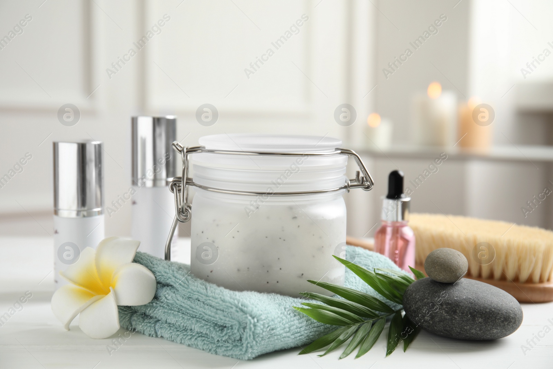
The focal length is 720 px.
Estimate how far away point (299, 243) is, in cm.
42.2
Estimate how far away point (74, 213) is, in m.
0.475
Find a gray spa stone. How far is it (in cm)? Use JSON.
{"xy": [461, 308], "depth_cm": 40.0}
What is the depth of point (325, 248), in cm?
42.9
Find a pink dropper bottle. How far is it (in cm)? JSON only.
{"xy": [395, 225], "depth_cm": 51.5}
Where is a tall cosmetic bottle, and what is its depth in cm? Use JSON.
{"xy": [77, 202], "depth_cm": 47.4}
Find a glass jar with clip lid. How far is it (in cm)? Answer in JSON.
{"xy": [266, 210], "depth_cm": 42.0}
